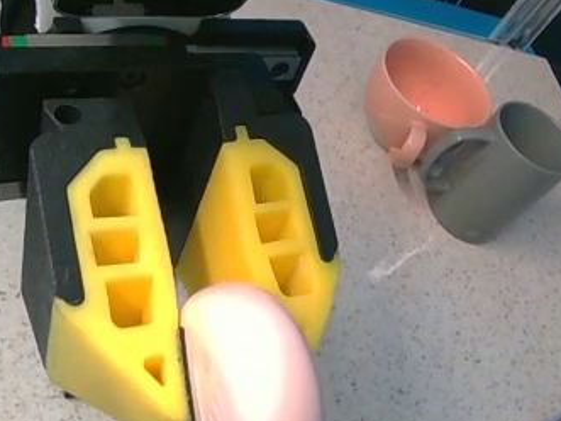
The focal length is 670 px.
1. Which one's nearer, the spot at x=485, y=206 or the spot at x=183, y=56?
the spot at x=183, y=56
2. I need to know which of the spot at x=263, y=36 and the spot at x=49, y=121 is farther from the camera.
the spot at x=263, y=36
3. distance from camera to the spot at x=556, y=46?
87.6cm
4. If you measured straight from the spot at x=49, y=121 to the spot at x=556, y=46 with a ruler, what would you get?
86.5cm
